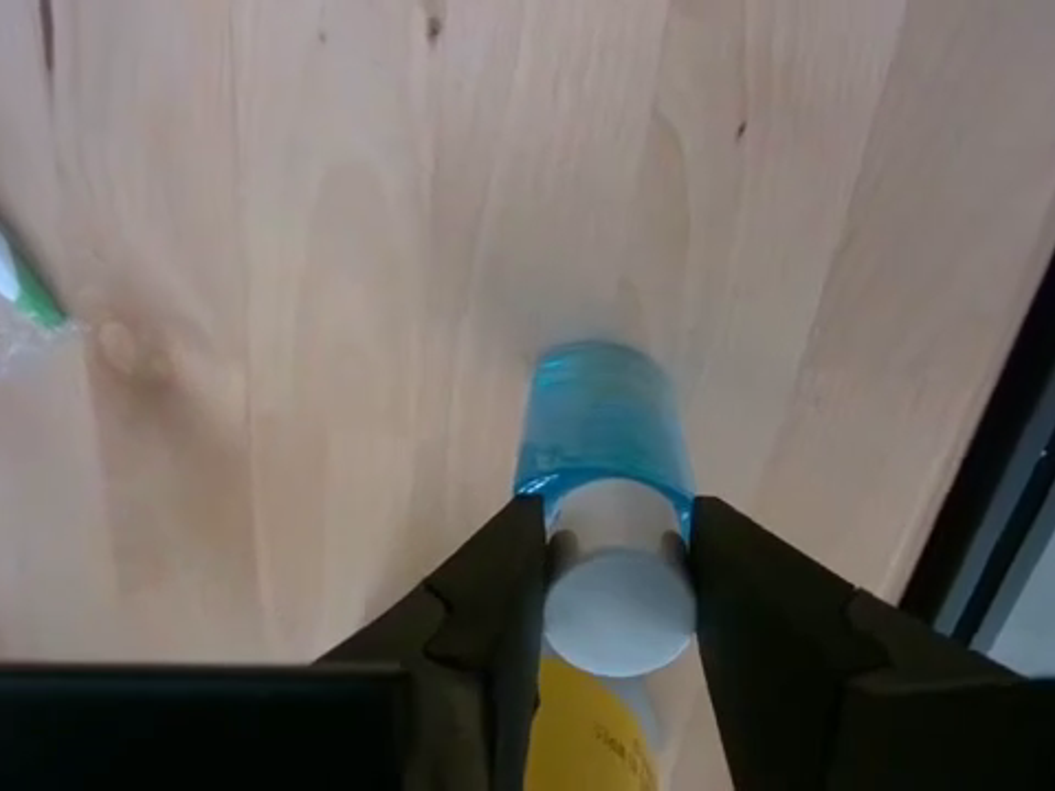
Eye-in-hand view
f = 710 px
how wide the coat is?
Not in frame.

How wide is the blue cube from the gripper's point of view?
Not found.

